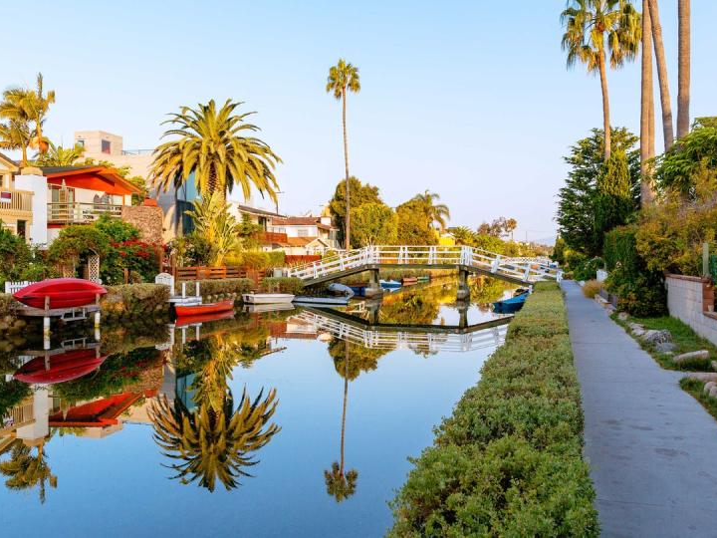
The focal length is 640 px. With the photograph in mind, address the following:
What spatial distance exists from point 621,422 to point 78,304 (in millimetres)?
19483

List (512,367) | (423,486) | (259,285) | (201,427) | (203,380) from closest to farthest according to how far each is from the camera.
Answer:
(423,486) < (512,367) < (201,427) < (203,380) < (259,285)

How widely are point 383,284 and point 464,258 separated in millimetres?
16872

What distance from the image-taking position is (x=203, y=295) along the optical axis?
34.6m

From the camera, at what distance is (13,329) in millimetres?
21534

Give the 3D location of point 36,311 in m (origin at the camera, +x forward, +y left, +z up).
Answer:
(21.25, 11.03, -1.45)

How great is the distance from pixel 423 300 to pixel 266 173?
14.8 metres

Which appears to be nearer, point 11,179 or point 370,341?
point 370,341

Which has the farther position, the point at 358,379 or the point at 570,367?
the point at 358,379

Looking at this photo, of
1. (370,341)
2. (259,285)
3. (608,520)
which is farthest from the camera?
(259,285)

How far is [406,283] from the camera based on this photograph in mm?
69438

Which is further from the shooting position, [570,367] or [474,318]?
[474,318]

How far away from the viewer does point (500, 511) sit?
13.6 feet

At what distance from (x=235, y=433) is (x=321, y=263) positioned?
33285 millimetres

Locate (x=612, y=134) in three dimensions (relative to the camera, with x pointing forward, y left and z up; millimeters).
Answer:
(49253, -19309, 10263)

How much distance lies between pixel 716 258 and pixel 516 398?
11995mm

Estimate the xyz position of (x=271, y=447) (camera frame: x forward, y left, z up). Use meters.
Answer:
(9.82, 1.36, -2.78)

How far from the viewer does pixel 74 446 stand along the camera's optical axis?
9.88m

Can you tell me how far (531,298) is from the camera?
26.6 m

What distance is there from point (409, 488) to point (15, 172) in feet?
109

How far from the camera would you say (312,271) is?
43368mm

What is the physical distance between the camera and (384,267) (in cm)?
4106

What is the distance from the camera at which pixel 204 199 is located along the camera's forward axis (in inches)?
1634
